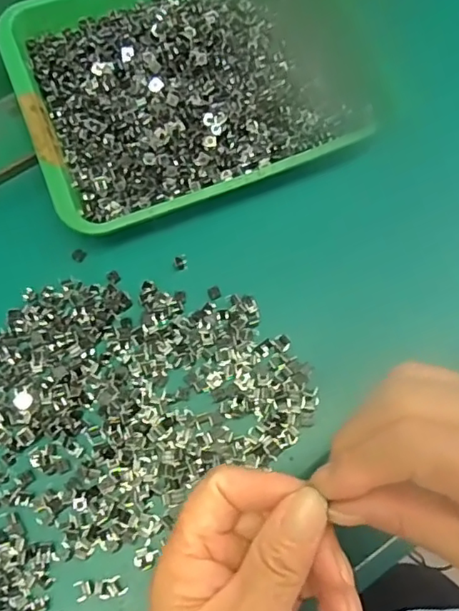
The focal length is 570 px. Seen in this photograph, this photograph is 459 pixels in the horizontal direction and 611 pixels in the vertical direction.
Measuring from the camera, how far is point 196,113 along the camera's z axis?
34.2 centimetres

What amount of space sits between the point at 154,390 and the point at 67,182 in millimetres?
129

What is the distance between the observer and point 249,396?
29.3 centimetres

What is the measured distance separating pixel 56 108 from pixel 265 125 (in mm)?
129

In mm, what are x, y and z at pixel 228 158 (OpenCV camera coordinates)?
(-1, -87, 337)

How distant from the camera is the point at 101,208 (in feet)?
1.082

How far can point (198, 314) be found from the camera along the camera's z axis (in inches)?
12.28

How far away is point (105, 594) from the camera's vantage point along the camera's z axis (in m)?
0.260

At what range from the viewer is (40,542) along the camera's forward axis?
271 mm

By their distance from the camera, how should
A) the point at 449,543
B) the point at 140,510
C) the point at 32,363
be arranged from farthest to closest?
the point at 32,363, the point at 140,510, the point at 449,543

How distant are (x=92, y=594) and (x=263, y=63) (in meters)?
0.310

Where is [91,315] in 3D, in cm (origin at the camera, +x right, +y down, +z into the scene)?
(-7.6, 0.6, 31.2)

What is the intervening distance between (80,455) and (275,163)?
0.192m

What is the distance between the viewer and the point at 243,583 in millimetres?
201

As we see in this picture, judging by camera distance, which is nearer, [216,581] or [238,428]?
[216,581]

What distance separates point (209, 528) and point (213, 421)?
0.254 feet

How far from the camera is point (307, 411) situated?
0.290m

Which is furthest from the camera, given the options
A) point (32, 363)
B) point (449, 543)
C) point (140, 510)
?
point (32, 363)

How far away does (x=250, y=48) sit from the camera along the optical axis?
356 millimetres

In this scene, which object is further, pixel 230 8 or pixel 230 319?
pixel 230 8

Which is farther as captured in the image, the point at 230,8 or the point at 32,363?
the point at 230,8

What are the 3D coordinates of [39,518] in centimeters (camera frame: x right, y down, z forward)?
(-9.2, 10.4, 27.4)

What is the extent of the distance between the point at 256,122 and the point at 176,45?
0.238 ft
